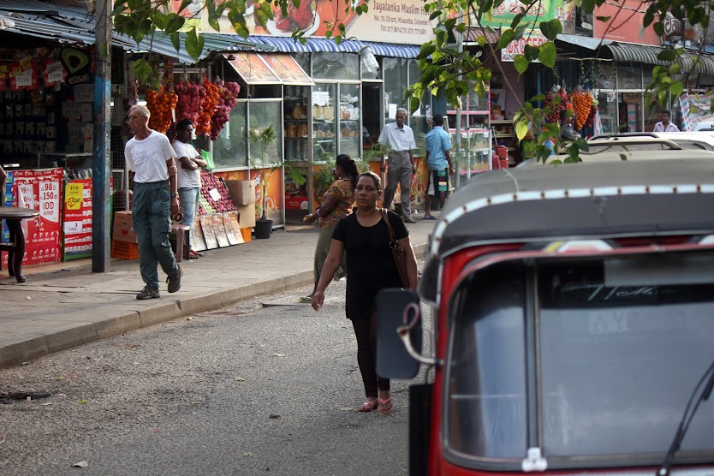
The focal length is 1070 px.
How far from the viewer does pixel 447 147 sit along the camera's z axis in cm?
2052

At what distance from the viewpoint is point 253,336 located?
9969mm

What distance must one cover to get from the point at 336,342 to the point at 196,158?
249 inches

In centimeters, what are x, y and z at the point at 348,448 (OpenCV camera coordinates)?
(-5, 124, 636)

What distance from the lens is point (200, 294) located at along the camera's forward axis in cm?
1171

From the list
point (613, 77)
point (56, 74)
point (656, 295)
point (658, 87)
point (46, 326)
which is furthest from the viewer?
point (613, 77)

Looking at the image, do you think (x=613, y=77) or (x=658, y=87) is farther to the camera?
(x=613, y=77)

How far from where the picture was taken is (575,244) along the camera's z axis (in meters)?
2.94

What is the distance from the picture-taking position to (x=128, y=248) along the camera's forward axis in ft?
48.1

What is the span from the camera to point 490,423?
10.0 ft

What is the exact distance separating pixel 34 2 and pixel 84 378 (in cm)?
821

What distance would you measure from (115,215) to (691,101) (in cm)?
1921

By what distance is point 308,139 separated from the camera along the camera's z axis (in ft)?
62.7

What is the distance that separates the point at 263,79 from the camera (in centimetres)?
1702

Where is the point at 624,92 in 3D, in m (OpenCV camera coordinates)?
(7.20, -3.93, 28.94)

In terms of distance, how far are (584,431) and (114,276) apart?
1057cm

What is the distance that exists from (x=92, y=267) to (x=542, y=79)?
52.6 ft

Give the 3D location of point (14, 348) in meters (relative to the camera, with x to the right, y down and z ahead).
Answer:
(-2.80, 0.90, 8.78)

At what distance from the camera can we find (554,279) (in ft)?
10.1

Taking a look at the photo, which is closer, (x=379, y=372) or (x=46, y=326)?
(x=379, y=372)

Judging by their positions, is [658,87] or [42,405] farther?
[42,405]

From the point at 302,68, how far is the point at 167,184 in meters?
8.36

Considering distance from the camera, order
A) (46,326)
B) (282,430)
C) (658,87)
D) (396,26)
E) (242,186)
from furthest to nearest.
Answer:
(396,26) → (242,186) → (46,326) → (282,430) → (658,87)
